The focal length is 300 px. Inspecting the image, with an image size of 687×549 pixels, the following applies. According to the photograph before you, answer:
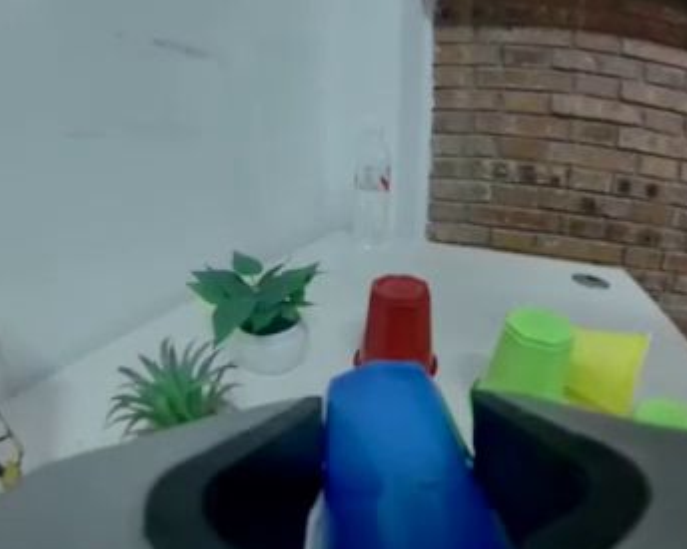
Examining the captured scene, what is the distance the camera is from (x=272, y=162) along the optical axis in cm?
46.4

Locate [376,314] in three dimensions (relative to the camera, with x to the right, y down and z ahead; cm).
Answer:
(2.4, 3.0, 22.2)

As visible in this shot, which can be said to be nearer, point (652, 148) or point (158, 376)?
point (158, 376)

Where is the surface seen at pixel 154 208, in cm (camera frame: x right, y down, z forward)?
(-21.3, -7.0, 31.2)

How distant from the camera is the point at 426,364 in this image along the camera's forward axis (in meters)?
0.233

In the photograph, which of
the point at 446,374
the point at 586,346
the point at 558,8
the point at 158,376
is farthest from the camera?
the point at 558,8

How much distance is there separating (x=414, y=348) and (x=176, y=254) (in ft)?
0.966

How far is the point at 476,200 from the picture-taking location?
0.695 m

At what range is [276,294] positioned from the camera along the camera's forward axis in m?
0.217

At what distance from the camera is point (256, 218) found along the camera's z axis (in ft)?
1.500

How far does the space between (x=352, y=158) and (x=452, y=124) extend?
0.286m

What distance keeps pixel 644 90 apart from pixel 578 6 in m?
0.255

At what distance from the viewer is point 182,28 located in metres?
0.271

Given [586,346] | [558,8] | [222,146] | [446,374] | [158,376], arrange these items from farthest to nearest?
[558,8] → [222,146] → [446,374] → [586,346] → [158,376]

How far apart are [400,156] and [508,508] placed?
0.601 m

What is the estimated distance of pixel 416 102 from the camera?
597 mm

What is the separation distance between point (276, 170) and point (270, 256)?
0.141 m

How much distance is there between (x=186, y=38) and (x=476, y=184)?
0.659 metres

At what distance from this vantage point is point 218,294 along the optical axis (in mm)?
233

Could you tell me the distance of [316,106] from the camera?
0.526 metres

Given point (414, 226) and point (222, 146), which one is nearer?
point (222, 146)

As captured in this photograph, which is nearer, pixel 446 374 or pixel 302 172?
pixel 446 374

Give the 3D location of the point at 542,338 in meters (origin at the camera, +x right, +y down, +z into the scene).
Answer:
(0.117, 0.040, 0.155)
